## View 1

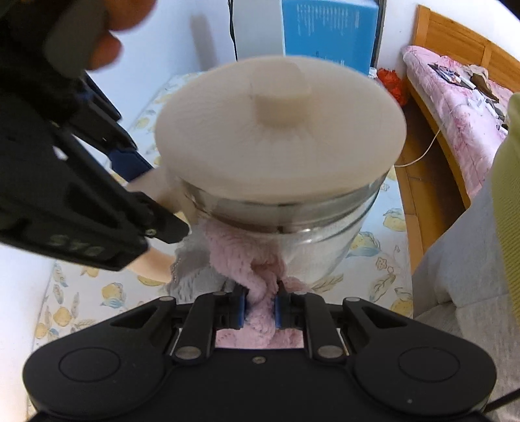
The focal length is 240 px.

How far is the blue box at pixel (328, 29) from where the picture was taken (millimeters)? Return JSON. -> {"result_mm": 285}
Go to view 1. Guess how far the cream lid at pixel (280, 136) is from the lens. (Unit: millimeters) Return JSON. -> {"result_mm": 102}
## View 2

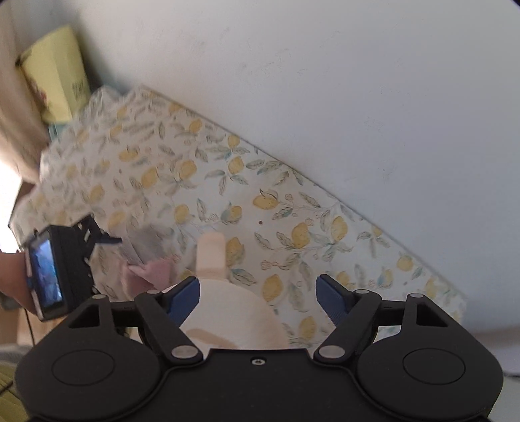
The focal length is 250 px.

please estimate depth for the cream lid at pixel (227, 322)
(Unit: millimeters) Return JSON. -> {"result_mm": 204}
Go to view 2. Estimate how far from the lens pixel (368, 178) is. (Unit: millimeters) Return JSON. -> {"result_mm": 381}
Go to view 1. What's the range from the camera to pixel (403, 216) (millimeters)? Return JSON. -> {"result_mm": 278}
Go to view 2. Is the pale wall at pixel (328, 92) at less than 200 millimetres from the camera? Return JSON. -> {"result": false}
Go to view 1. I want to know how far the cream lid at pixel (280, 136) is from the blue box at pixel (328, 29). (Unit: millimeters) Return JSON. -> {"result_mm": 341}
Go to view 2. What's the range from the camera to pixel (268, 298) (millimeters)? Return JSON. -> {"result_mm": 384}
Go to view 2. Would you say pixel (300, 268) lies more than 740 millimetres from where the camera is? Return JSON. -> {"result": false}
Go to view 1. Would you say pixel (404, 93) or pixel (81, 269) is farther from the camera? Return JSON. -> {"result": "pixel (404, 93)"}
